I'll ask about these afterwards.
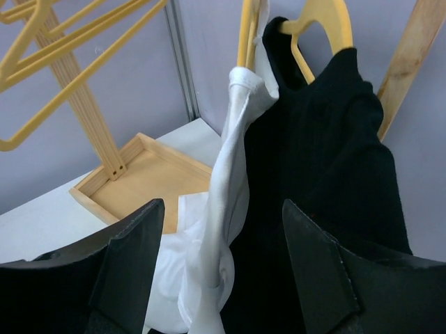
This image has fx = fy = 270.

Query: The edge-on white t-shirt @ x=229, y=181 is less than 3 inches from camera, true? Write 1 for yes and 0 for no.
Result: 0
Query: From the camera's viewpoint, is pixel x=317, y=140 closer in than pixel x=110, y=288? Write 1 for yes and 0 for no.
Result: 0
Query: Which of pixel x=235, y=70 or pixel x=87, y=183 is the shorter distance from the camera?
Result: Pixel x=235, y=70.
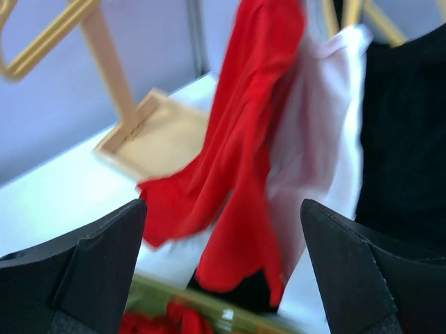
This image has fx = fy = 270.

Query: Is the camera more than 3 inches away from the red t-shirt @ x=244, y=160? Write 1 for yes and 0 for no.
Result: 1
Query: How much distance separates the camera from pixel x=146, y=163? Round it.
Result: 27 inches.
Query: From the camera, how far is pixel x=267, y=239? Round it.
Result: 9 inches.
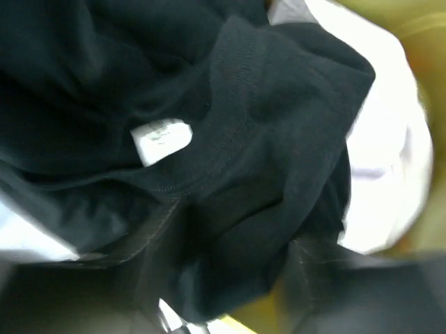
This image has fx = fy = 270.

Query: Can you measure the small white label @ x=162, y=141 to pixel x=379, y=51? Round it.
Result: 7 inches.
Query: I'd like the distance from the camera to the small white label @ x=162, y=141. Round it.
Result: 7 inches.
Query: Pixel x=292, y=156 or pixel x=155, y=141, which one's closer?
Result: Pixel x=292, y=156.
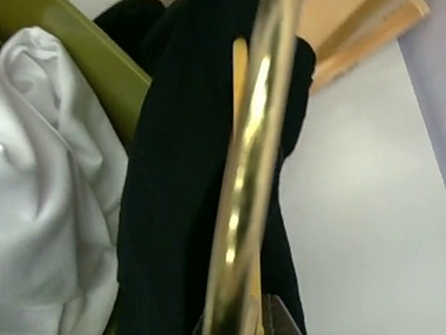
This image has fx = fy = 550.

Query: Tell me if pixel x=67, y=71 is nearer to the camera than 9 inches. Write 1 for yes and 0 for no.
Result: 0
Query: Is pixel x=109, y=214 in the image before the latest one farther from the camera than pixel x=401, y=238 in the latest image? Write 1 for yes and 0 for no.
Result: 0
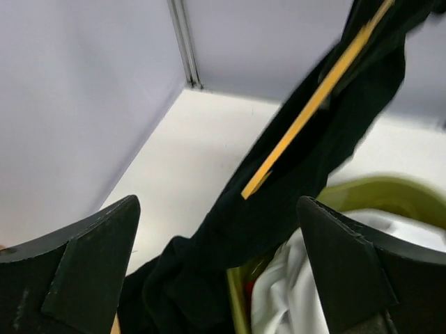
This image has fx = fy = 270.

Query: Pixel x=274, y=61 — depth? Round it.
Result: 27 inches.
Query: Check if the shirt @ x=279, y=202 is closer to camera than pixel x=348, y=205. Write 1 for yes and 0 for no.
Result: 1
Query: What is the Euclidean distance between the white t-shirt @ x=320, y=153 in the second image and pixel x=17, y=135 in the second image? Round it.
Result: 28 inches.
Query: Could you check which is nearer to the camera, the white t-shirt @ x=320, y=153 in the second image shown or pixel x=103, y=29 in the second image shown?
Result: The white t-shirt @ x=320, y=153 in the second image shown.
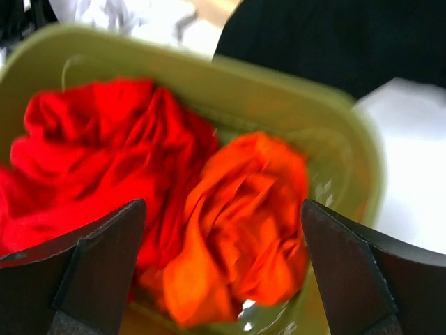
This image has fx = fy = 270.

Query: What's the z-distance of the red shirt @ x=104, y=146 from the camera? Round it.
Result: 11 inches.
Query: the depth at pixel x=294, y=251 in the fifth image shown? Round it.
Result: 13 inches.
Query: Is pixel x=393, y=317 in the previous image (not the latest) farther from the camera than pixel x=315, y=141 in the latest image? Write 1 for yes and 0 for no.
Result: 0
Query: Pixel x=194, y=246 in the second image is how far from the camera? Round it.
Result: 22 inches.
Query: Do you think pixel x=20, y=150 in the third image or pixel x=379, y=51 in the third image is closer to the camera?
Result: Pixel x=20, y=150 in the third image.
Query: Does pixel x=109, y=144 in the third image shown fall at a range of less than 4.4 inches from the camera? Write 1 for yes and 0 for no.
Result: 0
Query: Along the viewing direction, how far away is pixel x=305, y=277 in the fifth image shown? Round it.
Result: 11 inches.
